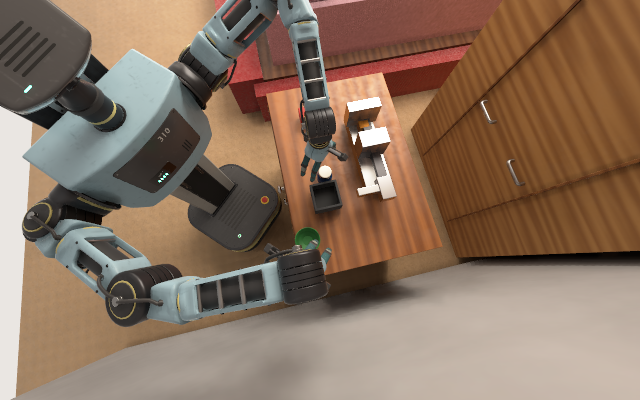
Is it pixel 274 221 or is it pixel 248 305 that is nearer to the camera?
pixel 248 305

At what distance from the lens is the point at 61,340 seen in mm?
1442

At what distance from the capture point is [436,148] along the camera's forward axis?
5.086 ft

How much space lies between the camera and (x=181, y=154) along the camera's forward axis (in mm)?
645

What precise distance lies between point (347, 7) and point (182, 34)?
4.851ft

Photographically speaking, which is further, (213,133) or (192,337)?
(213,133)

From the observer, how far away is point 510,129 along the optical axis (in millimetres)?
1009

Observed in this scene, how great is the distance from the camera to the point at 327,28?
141.5cm

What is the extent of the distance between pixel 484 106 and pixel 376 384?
1.12 meters

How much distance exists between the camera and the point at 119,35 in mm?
1994

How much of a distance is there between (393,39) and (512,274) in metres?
1.51

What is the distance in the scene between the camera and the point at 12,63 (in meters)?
0.31

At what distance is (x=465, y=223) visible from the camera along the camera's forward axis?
1428 millimetres

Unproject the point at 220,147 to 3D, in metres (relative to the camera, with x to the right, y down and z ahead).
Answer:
(-0.715, -0.377, 1.764)

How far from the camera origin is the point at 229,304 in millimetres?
383

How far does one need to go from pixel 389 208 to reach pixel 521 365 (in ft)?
1.97

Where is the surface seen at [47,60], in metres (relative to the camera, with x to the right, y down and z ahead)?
(-0.368, -0.188, 0.331)

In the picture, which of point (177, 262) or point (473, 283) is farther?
point (177, 262)

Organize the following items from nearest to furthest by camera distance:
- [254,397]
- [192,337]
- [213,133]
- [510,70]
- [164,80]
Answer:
1. [254,397]
2. [164,80]
3. [510,70]
4. [192,337]
5. [213,133]

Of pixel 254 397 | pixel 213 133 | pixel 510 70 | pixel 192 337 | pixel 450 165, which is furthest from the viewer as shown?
pixel 213 133

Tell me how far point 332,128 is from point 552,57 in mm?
821

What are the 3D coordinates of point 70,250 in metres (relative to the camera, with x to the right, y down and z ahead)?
(-0.470, 0.095, 0.462)

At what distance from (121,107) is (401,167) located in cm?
87.4
